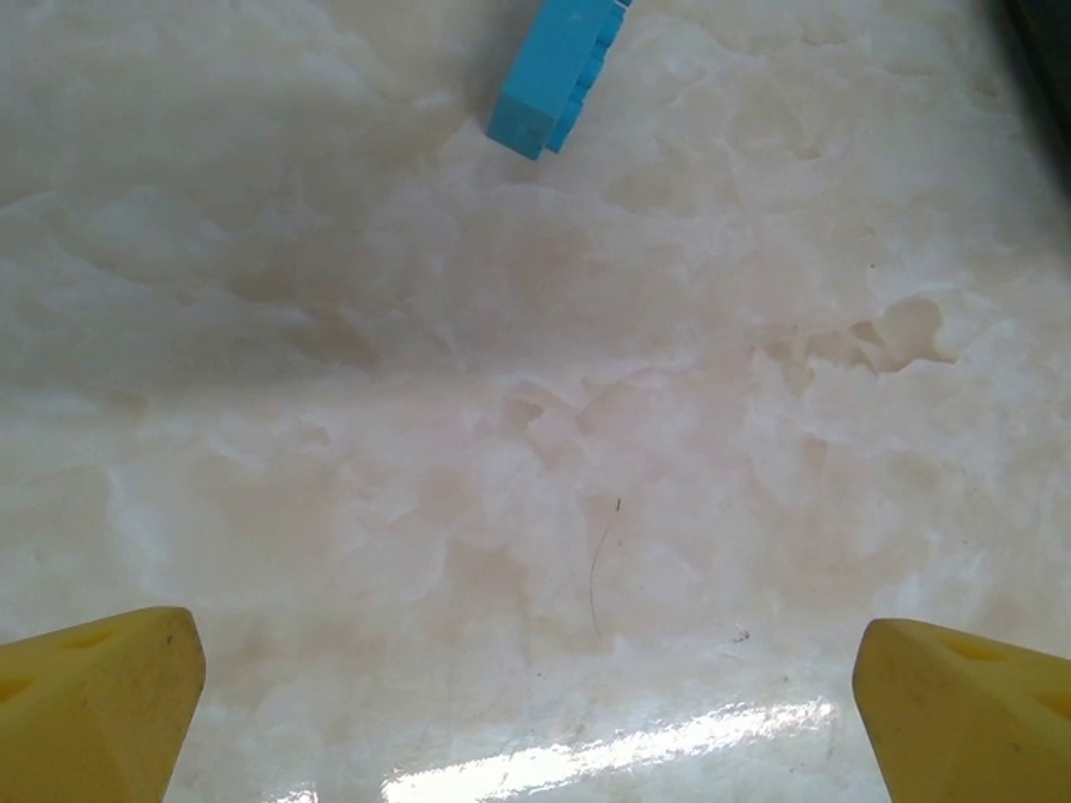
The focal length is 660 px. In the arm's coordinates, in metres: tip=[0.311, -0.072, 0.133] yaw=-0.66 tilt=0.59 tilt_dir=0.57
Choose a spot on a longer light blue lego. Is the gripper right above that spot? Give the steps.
Longer light blue lego: pixel (556, 71)
Going straight down, the gripper lands at: (447, 547)
Offset right in the picture: about 0.026 m
Offset up in the picture: about 0.143 m
Picture right, in the arm's axes = (cos(yaw), sin(yaw)) = (cos(-0.66), sin(-0.66)) = (0.790, -0.613)
Picture up, in the arm's axes = (-sin(yaw), cos(yaw)) = (0.613, 0.790)
Move = offset right * picture right + offset up * picture up = 0.026 * (0.790, -0.613) + 0.143 * (0.613, 0.790) = (0.108, 0.097) m
Target = tip + move = (0.311, -0.072) + (0.108, 0.097) = (0.419, 0.025) m
Length of the move = sqrt(0.108^2 + 0.097^2) = 0.145 m
Lined up (within 0.02 m)? 0.145 >= 0.02, so no
